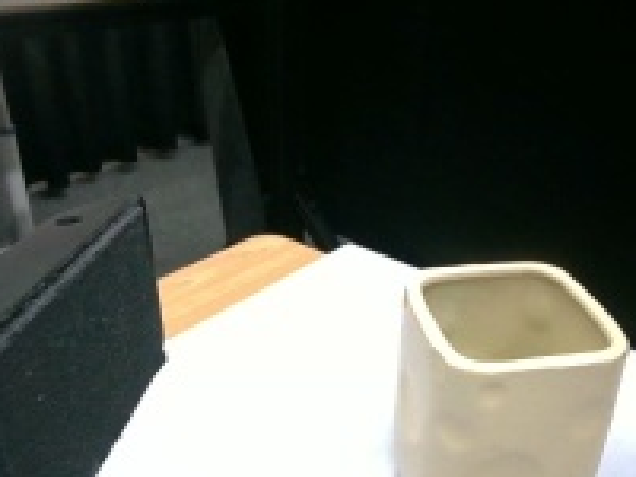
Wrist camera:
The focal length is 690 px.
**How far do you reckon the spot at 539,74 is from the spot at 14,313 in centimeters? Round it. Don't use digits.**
One hundred eleven centimetres

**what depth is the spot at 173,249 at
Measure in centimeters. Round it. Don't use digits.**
Two hundred four centimetres

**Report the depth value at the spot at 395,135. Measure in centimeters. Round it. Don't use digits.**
One hundred forty centimetres

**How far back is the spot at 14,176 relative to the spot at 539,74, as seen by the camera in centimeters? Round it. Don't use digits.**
Sixty-eight centimetres

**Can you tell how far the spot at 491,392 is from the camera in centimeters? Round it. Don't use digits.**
Twenty-five centimetres

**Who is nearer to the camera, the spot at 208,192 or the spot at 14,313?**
The spot at 14,313

